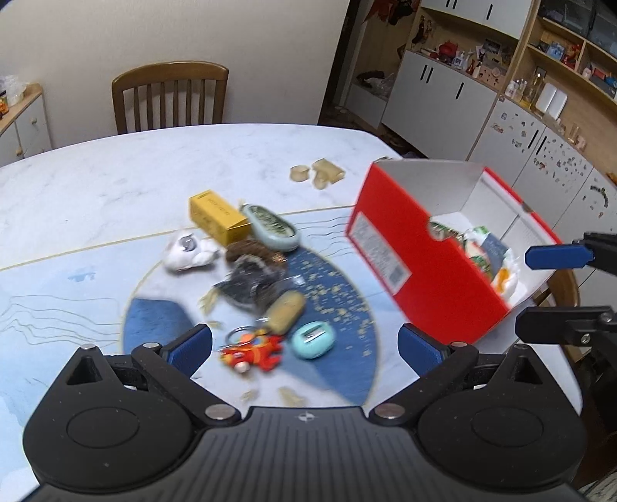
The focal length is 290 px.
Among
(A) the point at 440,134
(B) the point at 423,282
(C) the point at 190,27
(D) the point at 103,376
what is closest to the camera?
(D) the point at 103,376

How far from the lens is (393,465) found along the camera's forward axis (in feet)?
0.138

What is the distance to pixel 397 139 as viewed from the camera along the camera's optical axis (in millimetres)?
2528

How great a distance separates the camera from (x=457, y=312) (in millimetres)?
240

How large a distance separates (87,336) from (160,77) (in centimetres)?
102.1

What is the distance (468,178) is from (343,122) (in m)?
2.592

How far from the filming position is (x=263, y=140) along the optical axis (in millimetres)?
515

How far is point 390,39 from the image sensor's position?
230.4cm

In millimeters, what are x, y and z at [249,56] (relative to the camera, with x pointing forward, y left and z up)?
(983, 238, 840)

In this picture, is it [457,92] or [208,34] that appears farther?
[457,92]

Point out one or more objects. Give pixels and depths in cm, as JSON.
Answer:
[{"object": "small clutter", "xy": [251, 278], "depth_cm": 26.2}]

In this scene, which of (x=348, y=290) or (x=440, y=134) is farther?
(x=440, y=134)

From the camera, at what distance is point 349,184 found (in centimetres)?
47.0

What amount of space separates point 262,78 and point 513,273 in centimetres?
120.8

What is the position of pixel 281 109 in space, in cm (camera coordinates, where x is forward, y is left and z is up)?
(125.3, 11.9, 70.4)

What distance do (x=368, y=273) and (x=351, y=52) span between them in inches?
123.45

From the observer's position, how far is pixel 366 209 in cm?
32.8

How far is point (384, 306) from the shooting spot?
31.1cm
